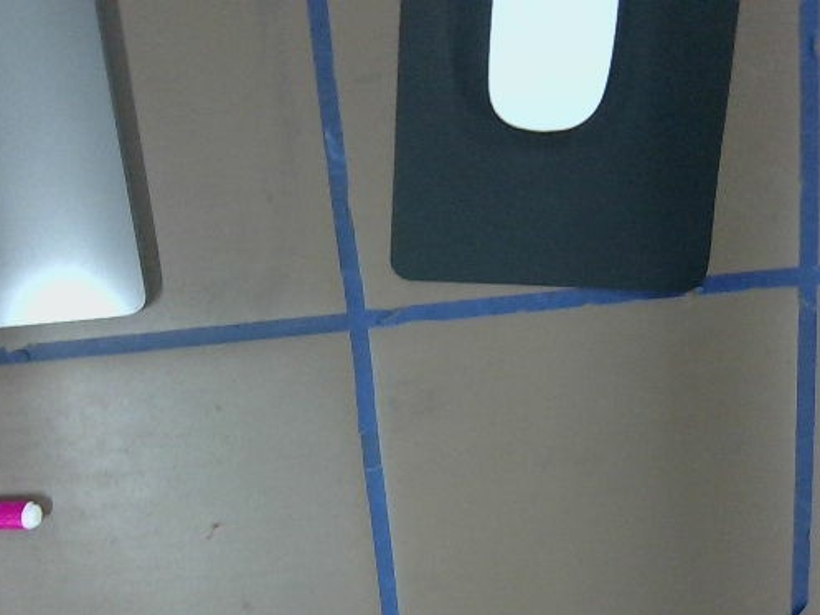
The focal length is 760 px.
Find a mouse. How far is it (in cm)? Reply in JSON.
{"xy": [550, 45], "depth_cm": 37.6}
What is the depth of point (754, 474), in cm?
42.9
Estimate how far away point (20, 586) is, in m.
0.45
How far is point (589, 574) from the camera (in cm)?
44.3
